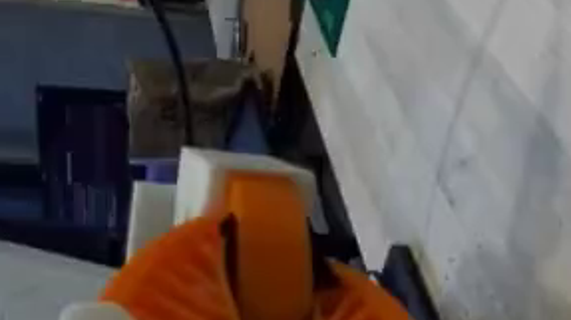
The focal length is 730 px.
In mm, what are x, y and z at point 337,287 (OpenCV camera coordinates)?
(13, 31, 177)

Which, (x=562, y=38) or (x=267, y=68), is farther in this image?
(x=267, y=68)

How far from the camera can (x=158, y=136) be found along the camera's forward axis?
1412 millimetres

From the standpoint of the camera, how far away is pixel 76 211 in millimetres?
2007

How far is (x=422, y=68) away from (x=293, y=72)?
875mm

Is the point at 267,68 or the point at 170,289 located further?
the point at 267,68

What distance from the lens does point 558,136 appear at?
33.7 cm

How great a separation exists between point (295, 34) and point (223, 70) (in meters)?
0.210

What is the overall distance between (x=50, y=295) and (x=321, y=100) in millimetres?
496

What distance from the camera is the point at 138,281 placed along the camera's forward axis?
0.547 ft

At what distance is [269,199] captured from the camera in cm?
18.9

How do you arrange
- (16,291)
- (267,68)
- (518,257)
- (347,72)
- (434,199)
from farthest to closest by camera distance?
1. (267,68)
2. (347,72)
3. (434,199)
4. (518,257)
5. (16,291)

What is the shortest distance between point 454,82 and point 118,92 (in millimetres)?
1486

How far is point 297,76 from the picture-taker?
1.363 meters

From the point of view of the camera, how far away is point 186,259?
173mm

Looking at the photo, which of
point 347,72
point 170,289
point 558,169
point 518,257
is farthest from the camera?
point 347,72

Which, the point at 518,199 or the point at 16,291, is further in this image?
the point at 518,199

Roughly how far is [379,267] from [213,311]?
399 millimetres

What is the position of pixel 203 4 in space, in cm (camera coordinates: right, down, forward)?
(-34.3, -64.7, 306.9)

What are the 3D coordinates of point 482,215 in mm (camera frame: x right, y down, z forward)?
(107, 31, 400)

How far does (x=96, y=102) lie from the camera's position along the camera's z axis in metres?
1.840

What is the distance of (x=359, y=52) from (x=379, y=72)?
64 millimetres

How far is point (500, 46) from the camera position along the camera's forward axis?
397 mm
